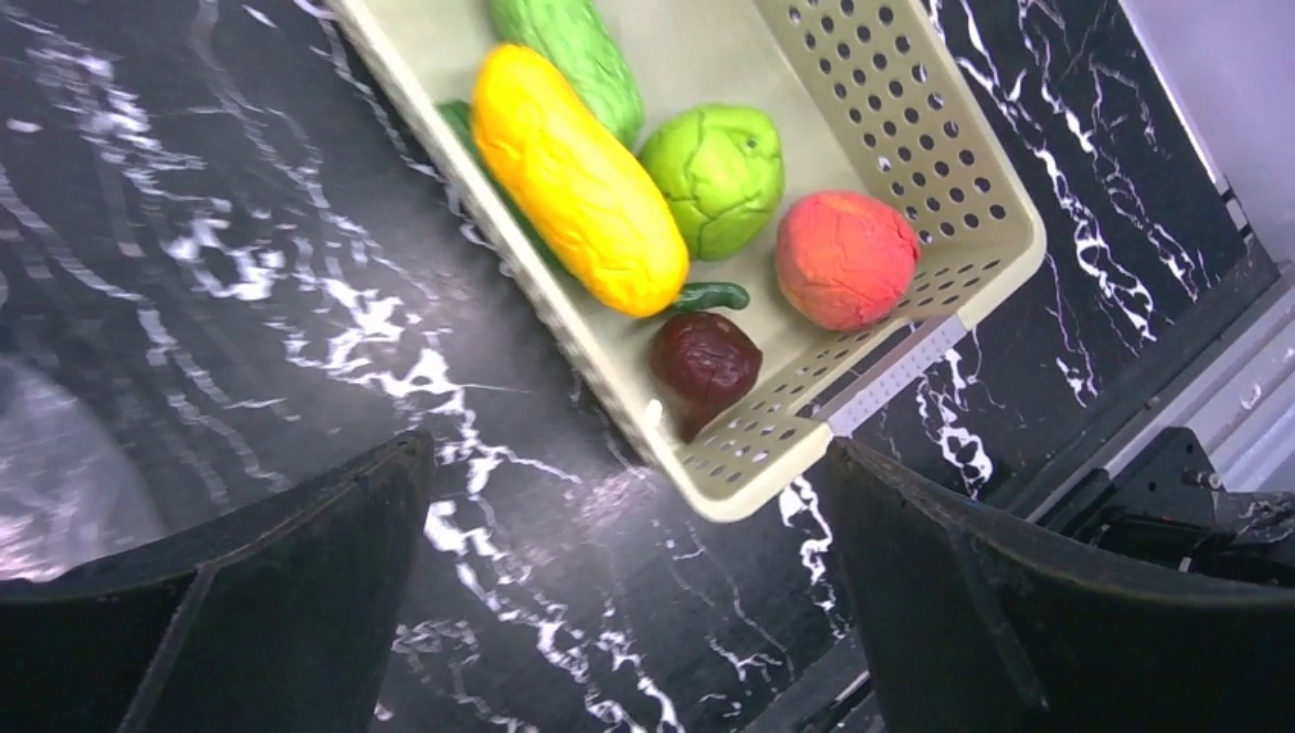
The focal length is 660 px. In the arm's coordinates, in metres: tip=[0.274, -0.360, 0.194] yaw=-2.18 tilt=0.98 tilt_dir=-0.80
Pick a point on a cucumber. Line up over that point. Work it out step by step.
Cucumber: at (613, 100)
Spot straight below the gripper: (531, 436)
Offset right in the picture ~ 0.026 m
Offset up in the picture ~ 0.145 m
Picture right, in the arm's axes = (cos(yaw), sin(yaw)) = (cos(-2.18), sin(-2.18)) = (-0.572, -0.820)
Picture up, in the arm's axes = (-sin(yaw), cos(yaw)) = (0.820, -0.572)
Move = offset right * picture right + offset up * picture up = 0.026 * (-0.572, -0.820) + 0.145 * (0.820, -0.572) = (0.104, -0.104) m
New position = tip + move = (0.274, -0.360) + (0.104, -0.104) = (0.378, -0.464) m
Distance to move = sqrt(0.104**2 + (-0.104)**2) = 0.147 m
Lined up to begin with (within 0.02 m)? 0.147 >= 0.02, so no
